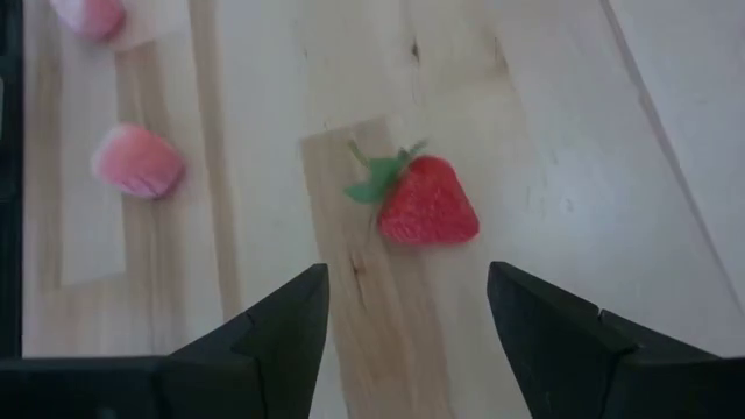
Say whether I should move up or down, in my camera's view, to point at the strawberry located at (x=425, y=208). Answer in a sentence.
For the fingers to point right at the strawberry located at (x=425, y=208), the wrist-cam view says move up.

Still short of the strawberry located at (x=425, y=208) after the jaws advance 3 cm straight ahead?
No

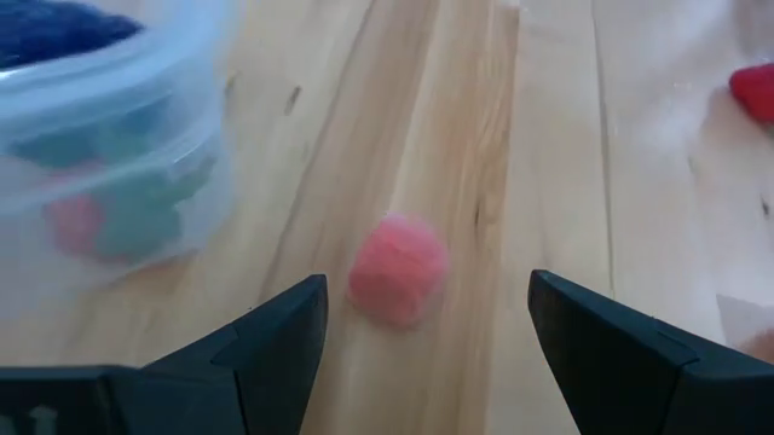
Say whether I should move up or down, in my camera's view, to point at the tupperware located at (x=103, y=145). Answer in a sentence.
For the fingers to point right at the tupperware located at (x=103, y=145), the wrist-cam view says move up.

